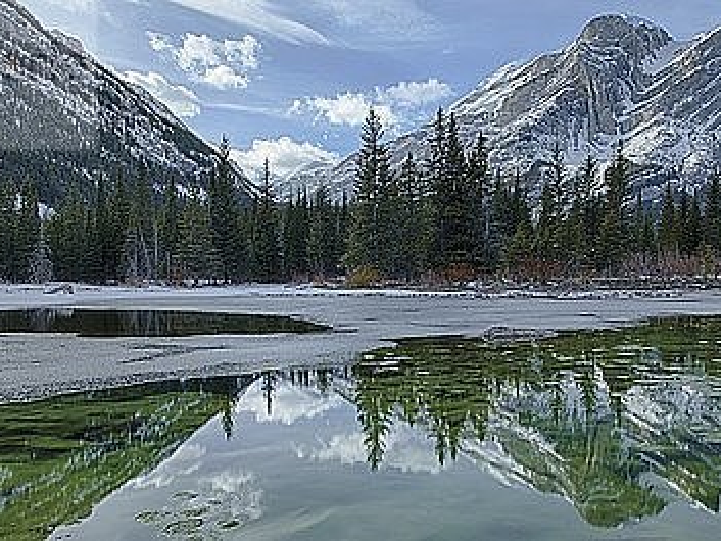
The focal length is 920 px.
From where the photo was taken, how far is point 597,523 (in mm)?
7230

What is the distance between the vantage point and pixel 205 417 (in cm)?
1230

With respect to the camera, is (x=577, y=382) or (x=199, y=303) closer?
(x=577, y=382)

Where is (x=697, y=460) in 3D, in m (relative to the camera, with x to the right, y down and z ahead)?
(3.52, 1.98, 9.43)

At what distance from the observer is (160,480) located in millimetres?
8902

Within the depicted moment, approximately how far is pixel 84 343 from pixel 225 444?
12.6m

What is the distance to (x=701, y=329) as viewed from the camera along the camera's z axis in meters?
25.5

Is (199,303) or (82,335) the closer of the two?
(82,335)

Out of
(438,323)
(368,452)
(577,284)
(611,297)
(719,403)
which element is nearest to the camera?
(368,452)

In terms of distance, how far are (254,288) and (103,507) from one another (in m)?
57.7

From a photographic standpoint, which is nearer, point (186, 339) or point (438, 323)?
point (186, 339)

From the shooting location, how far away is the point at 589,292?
158 feet

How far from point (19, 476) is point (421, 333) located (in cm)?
1617

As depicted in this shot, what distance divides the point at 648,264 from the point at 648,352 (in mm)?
51830

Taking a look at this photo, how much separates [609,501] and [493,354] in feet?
37.0

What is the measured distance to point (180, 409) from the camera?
12.9 meters

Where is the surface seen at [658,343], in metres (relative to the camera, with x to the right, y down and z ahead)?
(6.99, 1.72, 21.22)

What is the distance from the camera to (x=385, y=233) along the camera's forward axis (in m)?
63.7

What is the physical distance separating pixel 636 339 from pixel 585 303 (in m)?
18.0

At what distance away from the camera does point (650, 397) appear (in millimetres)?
13288

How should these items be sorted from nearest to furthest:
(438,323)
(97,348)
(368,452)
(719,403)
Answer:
(368,452)
(719,403)
(97,348)
(438,323)

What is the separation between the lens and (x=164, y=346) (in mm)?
21527

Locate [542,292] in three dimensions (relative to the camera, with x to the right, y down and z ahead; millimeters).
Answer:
(9694, 1197, 48545)
